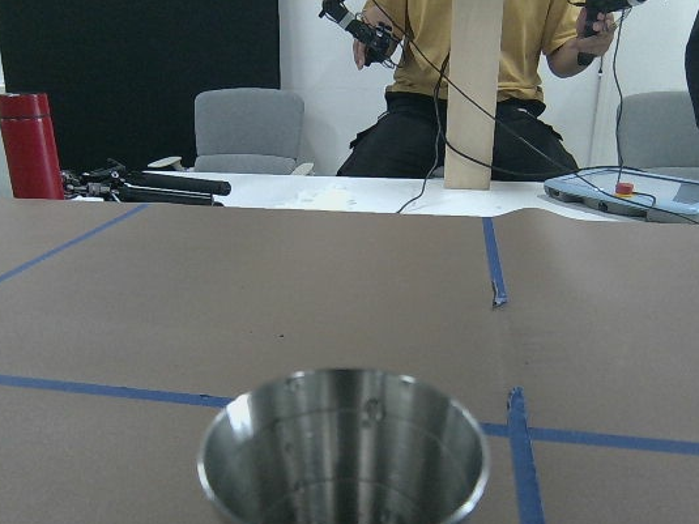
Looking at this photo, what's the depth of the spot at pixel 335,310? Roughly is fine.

Around 17 in.

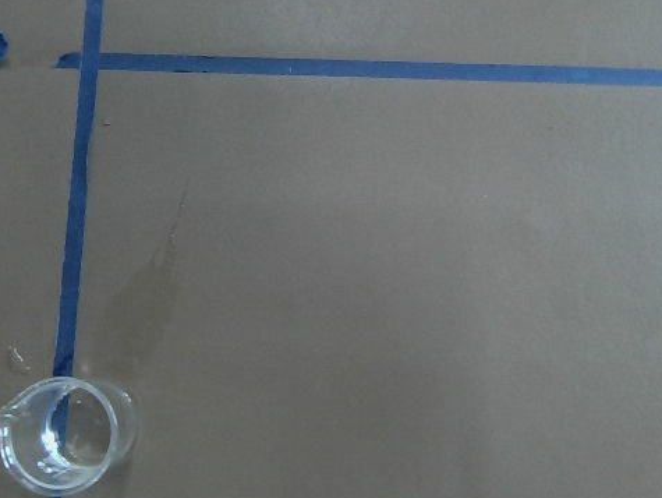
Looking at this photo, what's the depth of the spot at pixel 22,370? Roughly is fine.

Around 13 in.

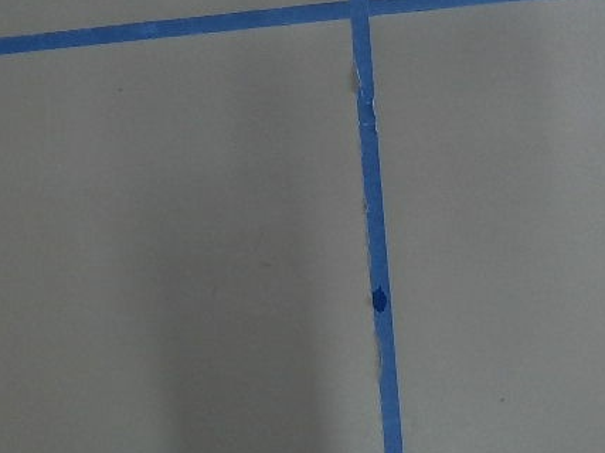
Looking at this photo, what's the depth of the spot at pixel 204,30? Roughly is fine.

Around 14 in.

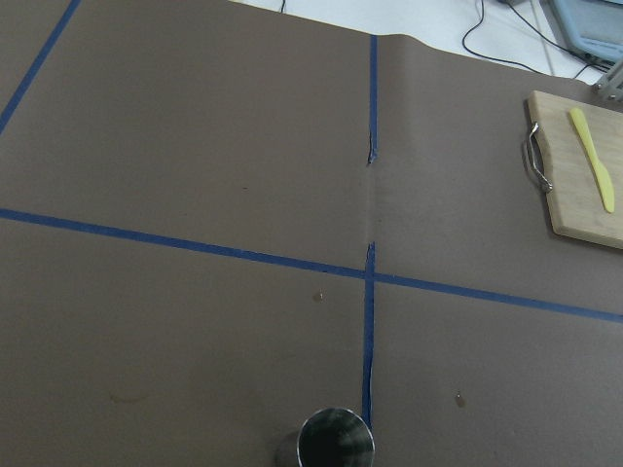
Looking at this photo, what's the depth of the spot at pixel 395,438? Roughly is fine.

Around 16 in.

